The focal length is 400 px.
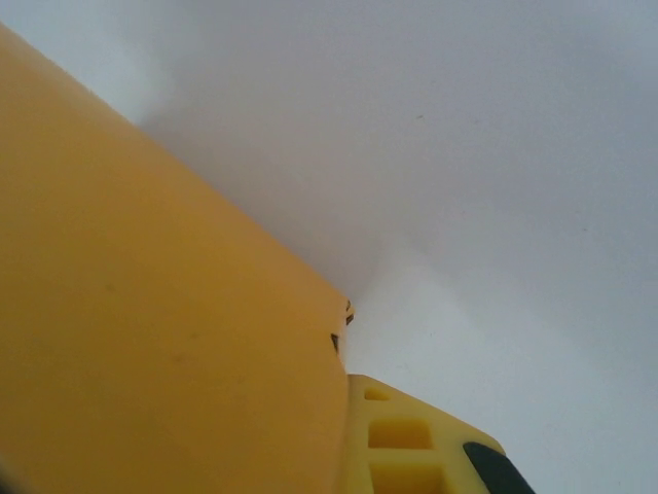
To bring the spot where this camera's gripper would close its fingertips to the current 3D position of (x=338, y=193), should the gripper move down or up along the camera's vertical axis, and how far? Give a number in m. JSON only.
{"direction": "up", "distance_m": 0.062}

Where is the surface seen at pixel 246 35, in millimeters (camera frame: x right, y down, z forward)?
(-43, -106, 200)

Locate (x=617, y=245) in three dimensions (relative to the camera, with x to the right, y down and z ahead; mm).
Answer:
(137, 0, 190)

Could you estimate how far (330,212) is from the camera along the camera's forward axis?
19.9 cm

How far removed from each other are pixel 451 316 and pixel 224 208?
124 mm

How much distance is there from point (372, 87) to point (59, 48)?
0.16 metres

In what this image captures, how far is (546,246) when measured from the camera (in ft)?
0.63

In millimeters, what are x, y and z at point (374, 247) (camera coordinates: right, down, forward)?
(21, 1, 199)

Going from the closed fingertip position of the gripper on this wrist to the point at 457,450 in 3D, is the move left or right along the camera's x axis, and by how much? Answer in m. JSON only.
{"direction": "right", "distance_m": 0.018}

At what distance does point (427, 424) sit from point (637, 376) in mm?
181

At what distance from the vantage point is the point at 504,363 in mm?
195

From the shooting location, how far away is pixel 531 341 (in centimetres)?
19.4

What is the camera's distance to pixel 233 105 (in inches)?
7.93

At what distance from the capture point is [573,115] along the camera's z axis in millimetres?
190

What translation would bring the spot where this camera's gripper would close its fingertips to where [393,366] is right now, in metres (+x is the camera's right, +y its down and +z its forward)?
(0.030, 0.024, 0.105)

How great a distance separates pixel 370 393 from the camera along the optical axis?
0.271ft

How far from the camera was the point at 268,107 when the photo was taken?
200 millimetres

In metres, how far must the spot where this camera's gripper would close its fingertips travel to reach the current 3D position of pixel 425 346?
0.11

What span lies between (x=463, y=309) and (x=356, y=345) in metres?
0.06

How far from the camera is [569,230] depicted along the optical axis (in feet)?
0.63

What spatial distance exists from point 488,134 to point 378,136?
2.09 inches
